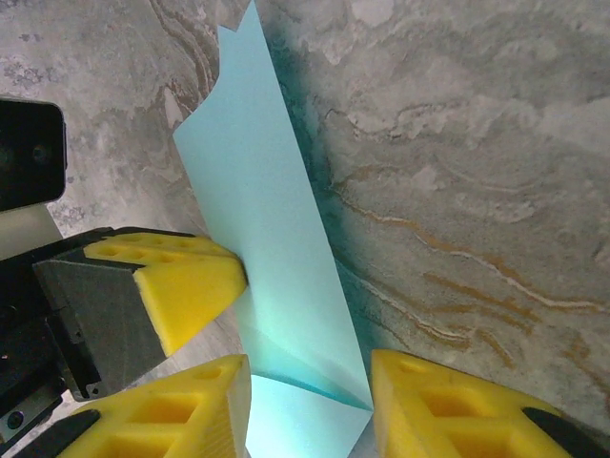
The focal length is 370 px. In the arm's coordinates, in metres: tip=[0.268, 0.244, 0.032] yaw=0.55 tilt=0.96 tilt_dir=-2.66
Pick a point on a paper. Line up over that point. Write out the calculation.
Paper: at (238, 148)
Going straight down, the gripper lands at: (353, 347)
Gap right in the picture ≈ -0.056 m
Gap up in the picture ≈ 0.047 m
Picture right, in the arm's axes = (cos(yaw), sin(yaw)) = (cos(0.55), sin(0.55)) = (0.853, 0.523)
Picture up, in the arm's axes = (-sin(yaw), cos(yaw)) = (-0.523, 0.853)
Move = gap right × picture right + gap up × picture up = -0.056 × (0.853, 0.523) + 0.047 × (-0.523, 0.853) = (-0.072, 0.011) m
New position = tip + move = (0.268, 0.244) + (-0.072, 0.011) = (0.196, 0.255) m
Length of the move = √((-0.072)² + 0.011²) = 0.073 m
Already lined up (within 0.02 m)? 0.073 ≥ 0.02, so no
